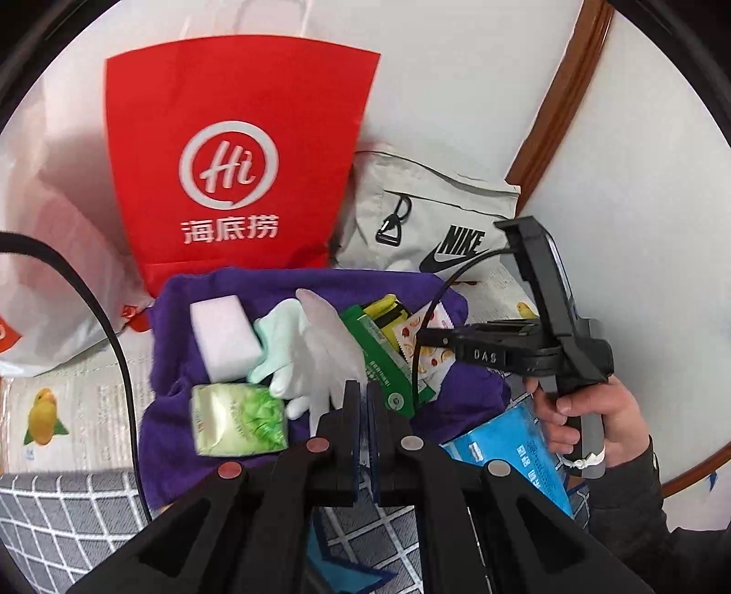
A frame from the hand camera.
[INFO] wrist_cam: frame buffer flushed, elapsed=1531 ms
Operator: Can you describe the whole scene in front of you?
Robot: My black gripper jaws point at a purple cloth holding a white block, gloves and several colorful packages. Behind it are a red bag with a white 'Hi' logo, a pale Nike bag and a white plastic bag, all near a white wall. On the right, a hand holds a black device marked 'DAS', with a blue packet lying nearby on patterned fabric.
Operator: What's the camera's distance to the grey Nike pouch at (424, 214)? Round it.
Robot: 0.33 m
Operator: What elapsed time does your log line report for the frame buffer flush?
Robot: 1531 ms
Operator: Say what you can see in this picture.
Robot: I see an assortment of small items on something purple, with bags standing behind it and a hand holding a black device on the right.
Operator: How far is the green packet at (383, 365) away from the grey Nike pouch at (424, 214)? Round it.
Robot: 0.19 m
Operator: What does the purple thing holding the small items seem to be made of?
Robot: It seems to be made of soft fabric.
